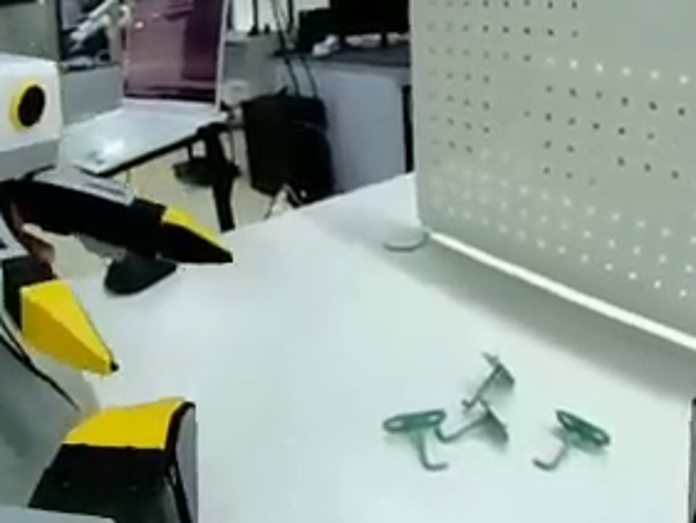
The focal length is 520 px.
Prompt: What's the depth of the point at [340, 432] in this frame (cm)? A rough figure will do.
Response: 37cm

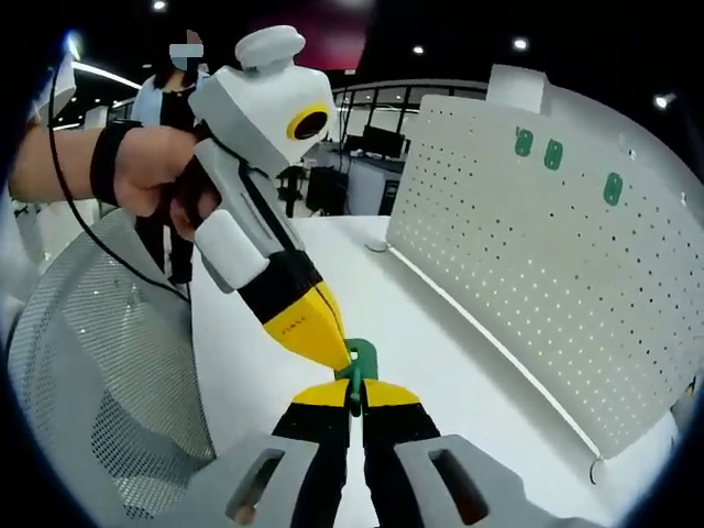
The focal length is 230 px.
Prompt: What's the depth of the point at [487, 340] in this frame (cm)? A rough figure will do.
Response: 34cm

